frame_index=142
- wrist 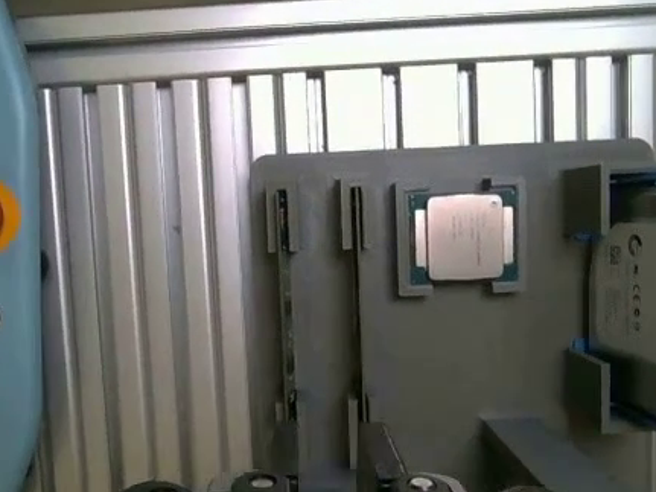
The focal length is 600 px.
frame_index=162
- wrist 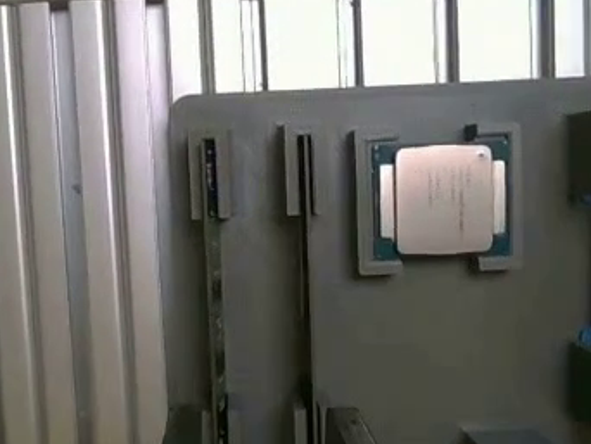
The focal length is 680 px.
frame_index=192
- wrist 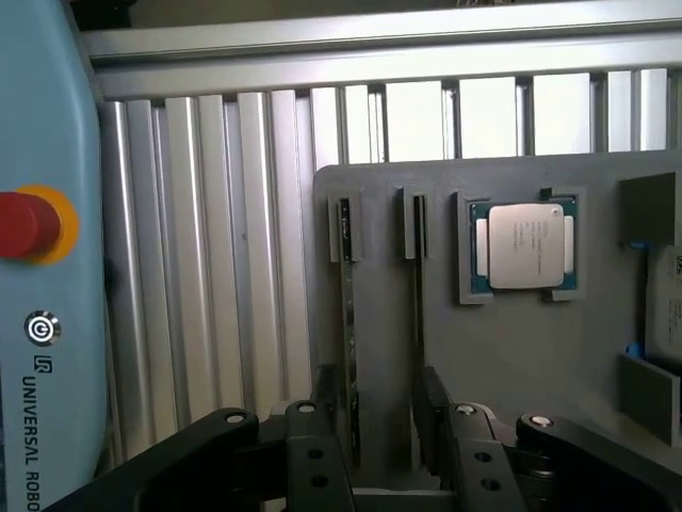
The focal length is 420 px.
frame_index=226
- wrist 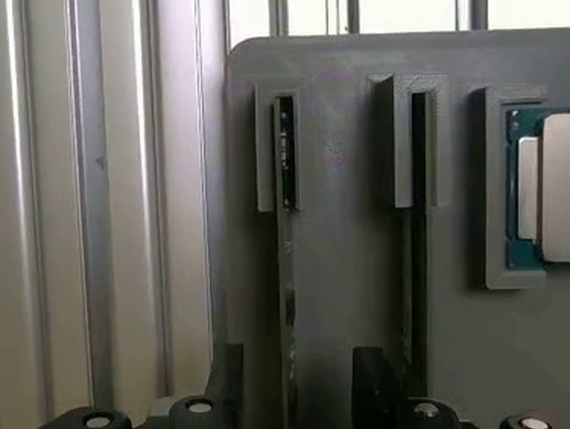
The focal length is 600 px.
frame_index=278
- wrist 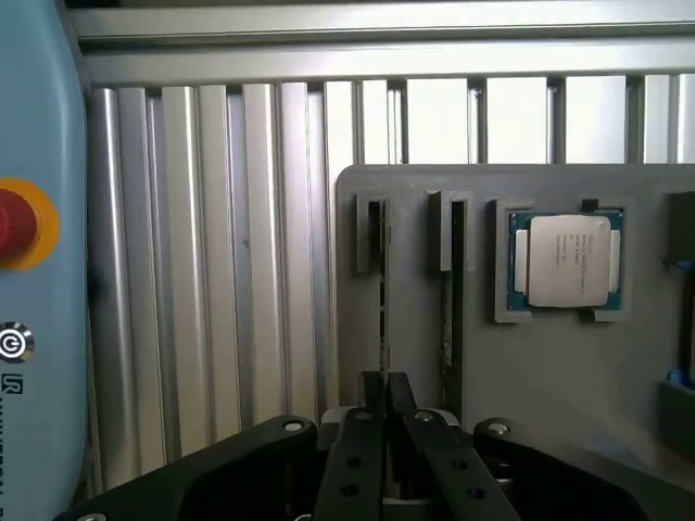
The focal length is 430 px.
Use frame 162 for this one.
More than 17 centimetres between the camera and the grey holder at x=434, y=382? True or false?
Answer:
true
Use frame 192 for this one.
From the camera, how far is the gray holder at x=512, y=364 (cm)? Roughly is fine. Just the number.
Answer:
23
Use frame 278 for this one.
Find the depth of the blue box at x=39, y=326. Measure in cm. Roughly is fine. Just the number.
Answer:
17
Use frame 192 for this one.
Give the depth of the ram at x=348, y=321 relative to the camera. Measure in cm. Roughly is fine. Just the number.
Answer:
22
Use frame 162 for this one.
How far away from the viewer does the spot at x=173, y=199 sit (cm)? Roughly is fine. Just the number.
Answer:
29
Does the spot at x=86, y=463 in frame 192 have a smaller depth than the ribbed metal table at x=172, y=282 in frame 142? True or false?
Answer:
true
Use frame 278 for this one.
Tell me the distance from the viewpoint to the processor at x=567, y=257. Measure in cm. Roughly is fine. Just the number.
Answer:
19
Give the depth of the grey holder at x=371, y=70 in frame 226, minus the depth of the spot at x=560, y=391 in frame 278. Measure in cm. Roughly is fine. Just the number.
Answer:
-3
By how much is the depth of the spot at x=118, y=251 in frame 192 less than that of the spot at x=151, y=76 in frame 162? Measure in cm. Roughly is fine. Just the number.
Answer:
5
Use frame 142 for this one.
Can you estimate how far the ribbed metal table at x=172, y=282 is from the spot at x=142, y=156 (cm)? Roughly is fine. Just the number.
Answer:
7
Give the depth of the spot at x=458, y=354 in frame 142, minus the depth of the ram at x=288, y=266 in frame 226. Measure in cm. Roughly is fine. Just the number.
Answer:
15
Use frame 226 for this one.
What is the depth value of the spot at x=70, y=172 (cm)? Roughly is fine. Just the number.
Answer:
19
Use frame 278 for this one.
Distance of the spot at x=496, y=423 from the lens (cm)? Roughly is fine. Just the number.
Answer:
10
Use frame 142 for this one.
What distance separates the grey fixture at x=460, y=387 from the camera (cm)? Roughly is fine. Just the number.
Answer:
32
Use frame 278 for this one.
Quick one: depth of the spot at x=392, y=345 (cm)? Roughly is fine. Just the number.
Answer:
21
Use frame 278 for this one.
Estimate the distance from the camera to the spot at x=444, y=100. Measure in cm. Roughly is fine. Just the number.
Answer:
21
